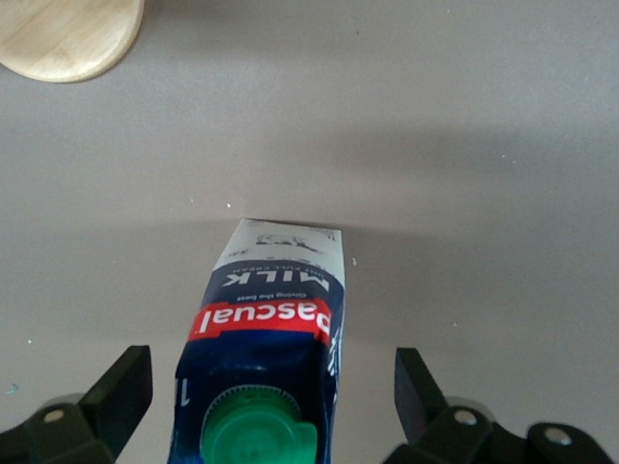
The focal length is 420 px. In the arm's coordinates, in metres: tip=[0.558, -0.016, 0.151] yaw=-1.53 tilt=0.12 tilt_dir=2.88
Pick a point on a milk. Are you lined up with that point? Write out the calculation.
Milk: pixel (266, 350)
Going straight down, the gripper lands at: (273, 372)
Gap right in the picture ≈ 0.001 m
Gap up in the picture ≈ 0.023 m
Picture right, in the arm's axes = (cos(yaw), sin(yaw)) = (cos(-1.53), sin(-1.53)) = (0.041, -0.999)
Picture up, in the arm's axes = (-sin(yaw), cos(yaw)) = (0.999, 0.041)
Move = gap right · picture right + gap up · picture up = 0.001 · (0.041, -0.999) + 0.023 · (0.999, 0.041) = (0.023, 0.000) m
Goal = tip + move = (0.558, -0.016) + (0.023, 0.000) = (0.581, -0.016) m
Distance to move = √(0.023² + 0.000²) = 0.023 m
Lined up (within 0.02 m)? 0.023 ≥ 0.02, so no
